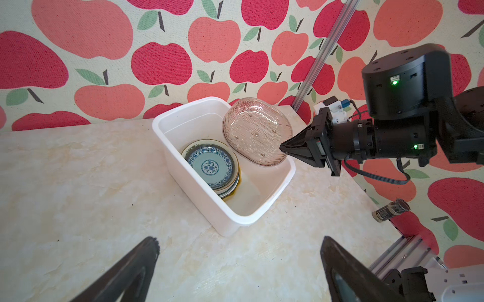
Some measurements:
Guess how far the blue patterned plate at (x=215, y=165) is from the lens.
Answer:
53.1 centimetres
